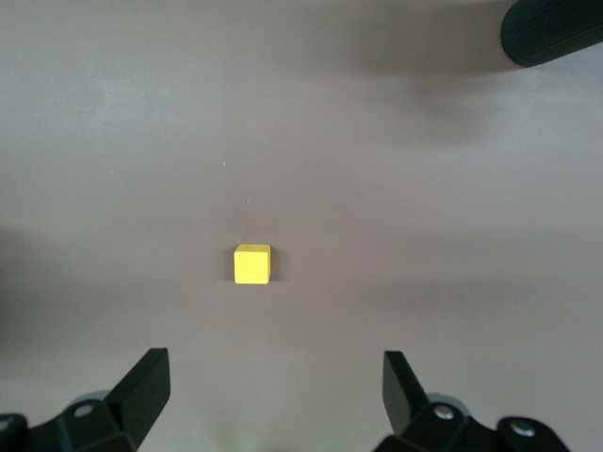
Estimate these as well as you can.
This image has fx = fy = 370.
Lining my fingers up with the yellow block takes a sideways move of 6.2 cm left.
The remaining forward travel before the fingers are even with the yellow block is 37.2 cm.
